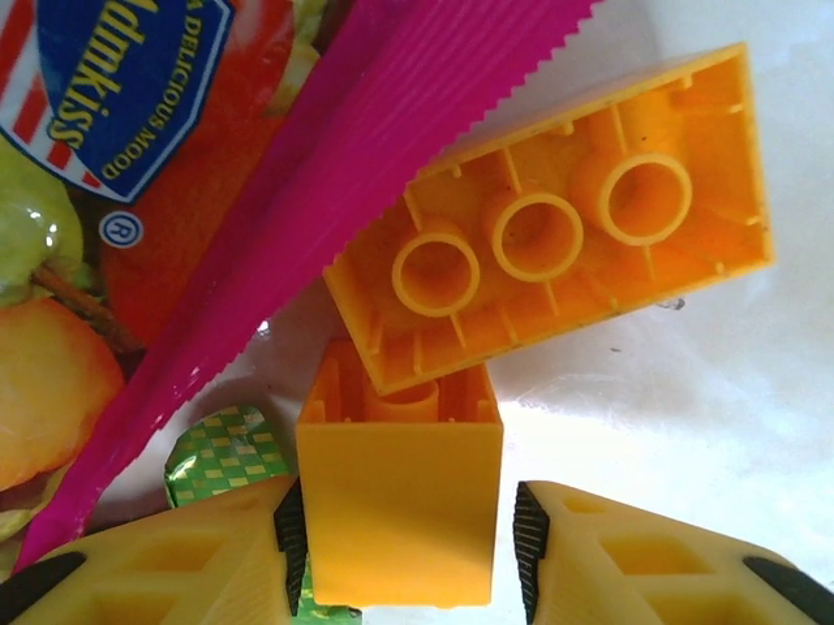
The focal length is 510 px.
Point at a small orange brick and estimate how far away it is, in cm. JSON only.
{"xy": [402, 495], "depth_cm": 8.0}
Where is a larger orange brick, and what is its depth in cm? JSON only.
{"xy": [547, 241], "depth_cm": 7.9}
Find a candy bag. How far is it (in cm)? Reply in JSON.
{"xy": [117, 156], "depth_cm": 6.3}
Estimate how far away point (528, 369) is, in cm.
10.8
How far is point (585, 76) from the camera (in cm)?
8.7
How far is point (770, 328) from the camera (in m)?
0.104
